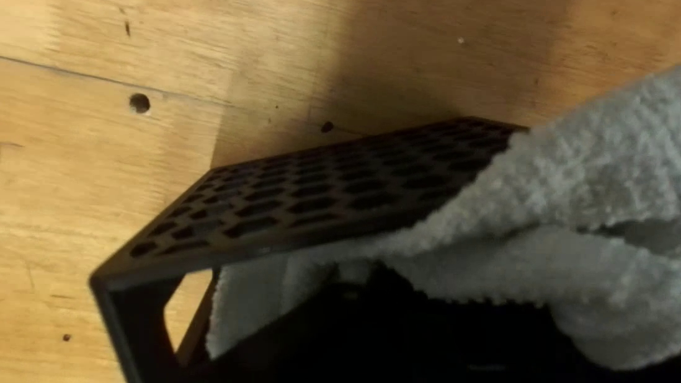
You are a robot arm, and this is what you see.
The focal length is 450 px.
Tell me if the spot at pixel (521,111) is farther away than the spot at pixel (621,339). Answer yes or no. Yes
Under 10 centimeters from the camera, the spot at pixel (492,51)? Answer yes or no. No
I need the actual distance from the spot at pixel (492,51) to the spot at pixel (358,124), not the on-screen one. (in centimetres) Approx. 7.4 centimeters
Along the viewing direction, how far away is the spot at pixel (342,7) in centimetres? Approx. 21.4 centimeters
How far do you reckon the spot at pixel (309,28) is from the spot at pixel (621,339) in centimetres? Approx. 18.0 centimeters
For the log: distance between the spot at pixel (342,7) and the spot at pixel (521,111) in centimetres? Approx. 10.3 centimeters
